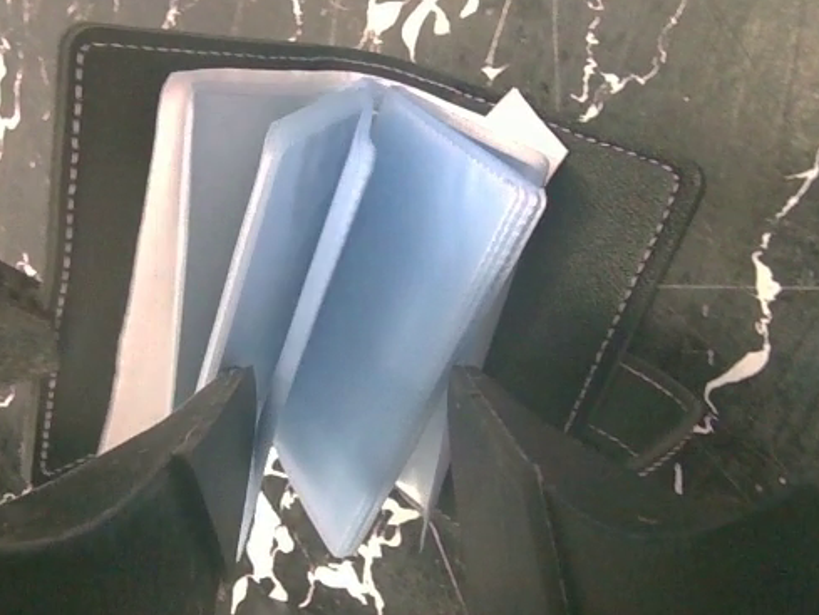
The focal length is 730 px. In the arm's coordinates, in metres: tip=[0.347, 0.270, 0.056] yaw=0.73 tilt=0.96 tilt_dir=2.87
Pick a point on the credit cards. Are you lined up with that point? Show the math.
Credit cards: at (402, 282)
Where the gripper would land, going straight down: (360, 376)
Offset right in the picture ≈ 0.010 m
Offset up in the picture ≈ 0.020 m
Picture right, in the arm's axes = (cos(yaw), sin(yaw)) = (cos(0.73), sin(0.73)) = (0.745, 0.667)
Picture up, in the arm's axes = (-sin(yaw), cos(yaw)) = (-0.667, 0.745)
Move = offset right × picture right + offset up × picture up = 0.010 × (0.745, 0.667) + 0.020 × (-0.667, 0.745) = (-0.006, 0.022) m
Target = tip + move = (0.347, 0.270) + (-0.006, 0.022) = (0.341, 0.292) m
Distance to move = √((-0.006)² + 0.022²) = 0.023 m
Lined up (within 0.02 m)? 0.023 ≥ 0.02, so no
